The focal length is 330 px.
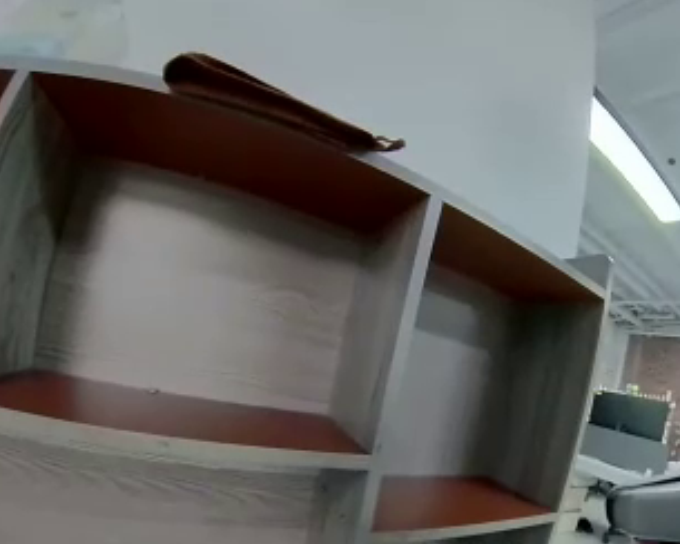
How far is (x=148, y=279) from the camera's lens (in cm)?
32.1

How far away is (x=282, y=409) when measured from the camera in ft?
1.074

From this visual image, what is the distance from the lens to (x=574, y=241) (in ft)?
1.636

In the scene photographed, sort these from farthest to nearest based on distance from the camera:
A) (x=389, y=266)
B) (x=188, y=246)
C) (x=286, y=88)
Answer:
(x=286, y=88) → (x=188, y=246) → (x=389, y=266)

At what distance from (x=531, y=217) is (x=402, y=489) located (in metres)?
0.430

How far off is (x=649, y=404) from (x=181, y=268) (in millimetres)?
2696

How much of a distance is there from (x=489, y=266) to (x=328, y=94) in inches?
10.70

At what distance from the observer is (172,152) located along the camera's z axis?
0.304 metres

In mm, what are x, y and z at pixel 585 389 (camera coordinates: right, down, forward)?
(277, 120, 300)

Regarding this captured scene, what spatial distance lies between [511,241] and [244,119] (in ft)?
0.769

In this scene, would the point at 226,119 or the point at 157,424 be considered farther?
the point at 226,119

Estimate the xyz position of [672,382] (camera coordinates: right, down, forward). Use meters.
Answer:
(4.676, 1.241, 3.141)

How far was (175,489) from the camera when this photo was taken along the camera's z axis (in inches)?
11.30

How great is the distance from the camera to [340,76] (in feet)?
1.362

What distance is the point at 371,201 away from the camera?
0.305 metres

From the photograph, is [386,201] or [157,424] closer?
[157,424]

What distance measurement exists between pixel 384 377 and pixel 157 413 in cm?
17.3

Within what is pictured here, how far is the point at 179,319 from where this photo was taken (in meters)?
0.322

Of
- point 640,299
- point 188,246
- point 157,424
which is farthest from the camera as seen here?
point 640,299

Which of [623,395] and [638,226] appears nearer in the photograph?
[623,395]

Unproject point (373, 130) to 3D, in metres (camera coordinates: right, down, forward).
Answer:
(0.034, -0.170, 0.415)

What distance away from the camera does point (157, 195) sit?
0.336 metres

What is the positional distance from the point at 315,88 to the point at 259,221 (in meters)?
0.175
